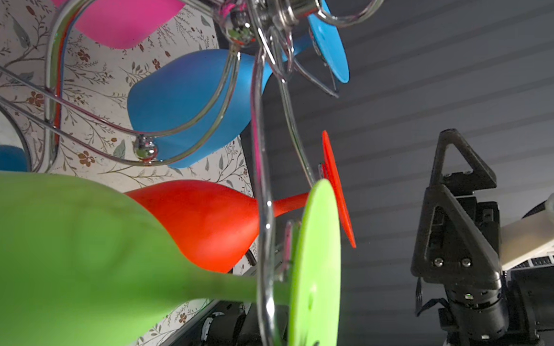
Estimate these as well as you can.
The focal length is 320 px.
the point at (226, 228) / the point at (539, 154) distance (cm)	64
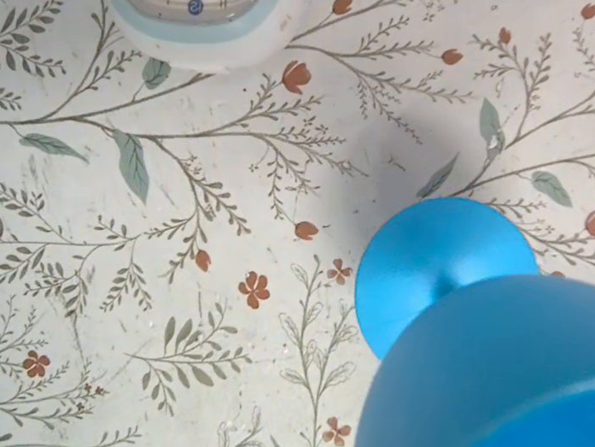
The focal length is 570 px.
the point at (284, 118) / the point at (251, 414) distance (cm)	14
